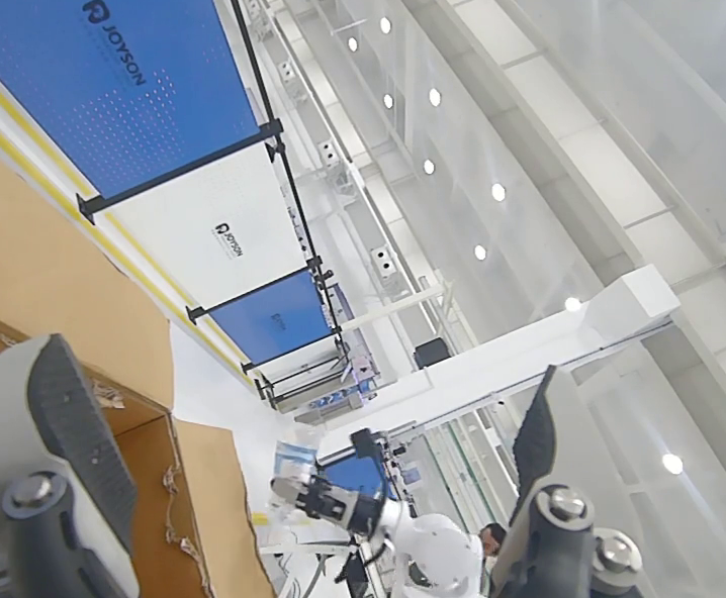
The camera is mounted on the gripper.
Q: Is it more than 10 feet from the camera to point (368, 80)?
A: Yes
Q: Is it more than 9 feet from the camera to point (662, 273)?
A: Yes
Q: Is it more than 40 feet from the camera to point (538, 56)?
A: No
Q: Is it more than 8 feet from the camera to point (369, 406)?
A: Yes
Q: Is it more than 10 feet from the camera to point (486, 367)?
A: Yes
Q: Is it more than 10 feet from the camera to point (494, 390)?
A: Yes
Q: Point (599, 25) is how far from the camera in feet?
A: 19.4
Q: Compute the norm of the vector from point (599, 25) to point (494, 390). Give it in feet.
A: 14.2
